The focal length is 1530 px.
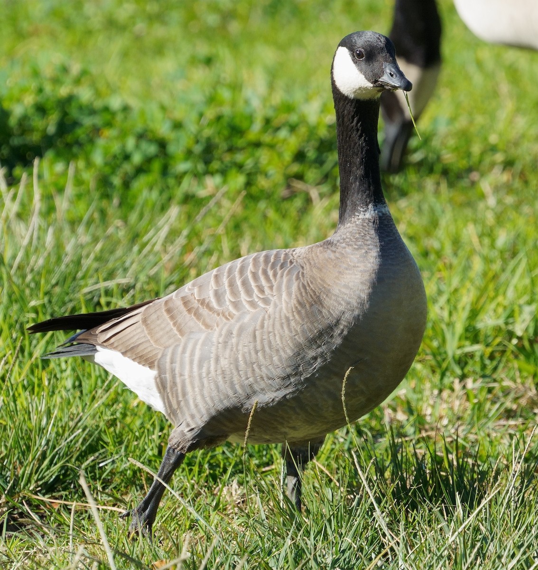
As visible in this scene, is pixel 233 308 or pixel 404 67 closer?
pixel 233 308

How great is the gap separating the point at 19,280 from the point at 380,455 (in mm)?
2354

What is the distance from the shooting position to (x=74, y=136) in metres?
11.6

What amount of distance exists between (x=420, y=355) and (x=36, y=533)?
306cm

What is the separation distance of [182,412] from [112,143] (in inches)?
238

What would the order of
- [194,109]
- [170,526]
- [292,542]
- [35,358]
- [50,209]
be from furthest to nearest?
[194,109]
[50,209]
[35,358]
[170,526]
[292,542]

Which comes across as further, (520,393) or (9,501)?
(520,393)

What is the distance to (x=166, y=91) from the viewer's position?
14672 mm

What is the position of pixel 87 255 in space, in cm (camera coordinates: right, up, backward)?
(-98, 16, -821)

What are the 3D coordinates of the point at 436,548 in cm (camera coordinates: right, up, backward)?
(49, -77, -446)

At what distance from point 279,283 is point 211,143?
6357 mm

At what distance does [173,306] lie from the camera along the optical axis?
19.3 ft

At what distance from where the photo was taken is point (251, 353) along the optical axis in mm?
5180

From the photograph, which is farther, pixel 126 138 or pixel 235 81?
pixel 235 81

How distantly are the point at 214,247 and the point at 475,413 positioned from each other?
10.6ft

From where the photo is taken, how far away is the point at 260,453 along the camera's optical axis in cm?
660

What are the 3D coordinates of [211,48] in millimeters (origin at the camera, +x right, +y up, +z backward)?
(-655, 2704, -17516)

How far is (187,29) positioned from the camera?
1961cm

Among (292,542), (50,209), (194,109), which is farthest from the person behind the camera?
(194,109)

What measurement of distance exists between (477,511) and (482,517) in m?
0.51

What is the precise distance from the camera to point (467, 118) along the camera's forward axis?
14.1 m

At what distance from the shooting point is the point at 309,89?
566 inches

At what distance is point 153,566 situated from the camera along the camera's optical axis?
4.70 metres
